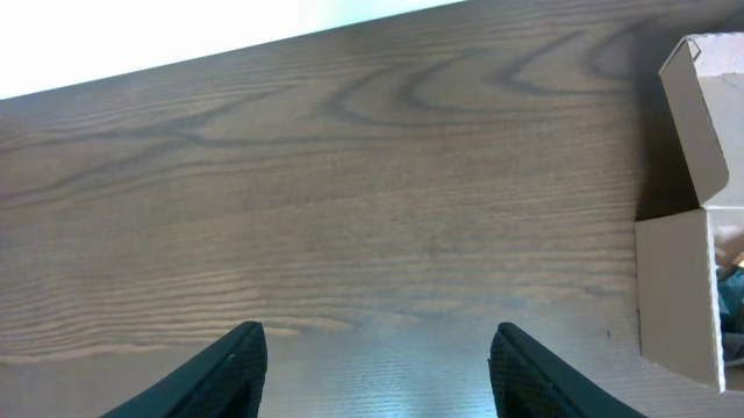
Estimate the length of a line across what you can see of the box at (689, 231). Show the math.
True size: about 27.3 cm
Opposite edges: (689, 36), (689, 376)
Size in the image = 376 - 36 = 340 px
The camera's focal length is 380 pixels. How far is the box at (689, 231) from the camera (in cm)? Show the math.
Depth = focal length * true size / size in the image = 380 * 27.3 / 340 = 30.5 cm
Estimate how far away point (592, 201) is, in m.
0.391
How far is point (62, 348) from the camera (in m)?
0.454
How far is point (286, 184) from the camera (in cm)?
44.1
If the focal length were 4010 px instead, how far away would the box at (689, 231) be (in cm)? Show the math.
Depth = focal length * true size / size in the image = 4010 * 27.3 / 340 = 322.0 cm
